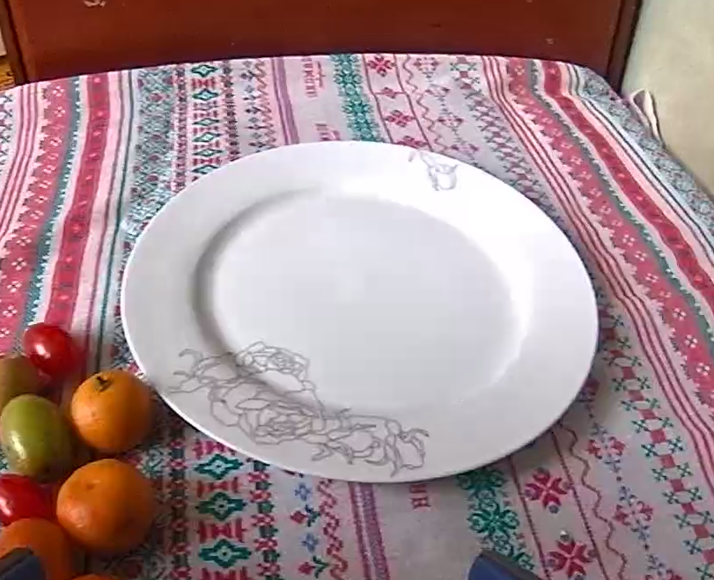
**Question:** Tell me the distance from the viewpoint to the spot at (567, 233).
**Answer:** 335 millimeters

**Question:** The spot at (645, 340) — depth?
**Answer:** 283 millimeters

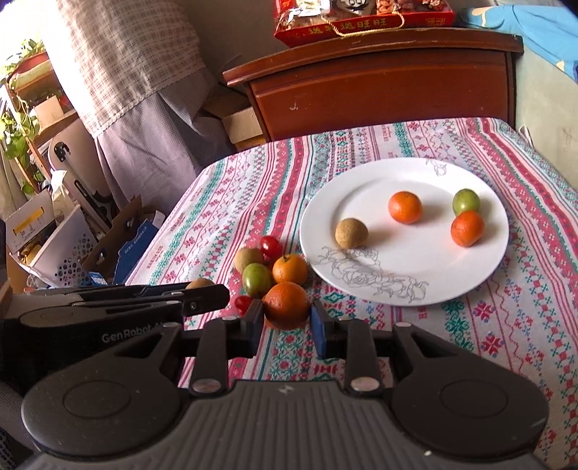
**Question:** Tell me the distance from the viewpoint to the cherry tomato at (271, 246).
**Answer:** 259 millimeters

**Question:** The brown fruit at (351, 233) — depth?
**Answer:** 220 millimeters

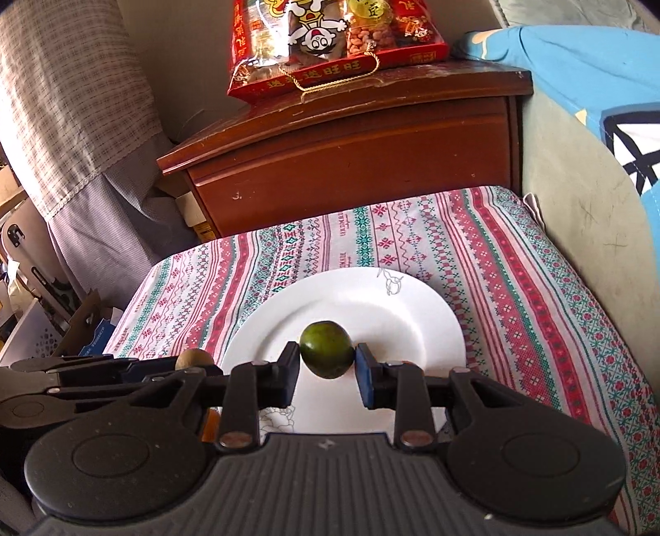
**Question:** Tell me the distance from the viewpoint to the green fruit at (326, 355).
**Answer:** 140 millimeters

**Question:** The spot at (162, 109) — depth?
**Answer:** 676 millimeters

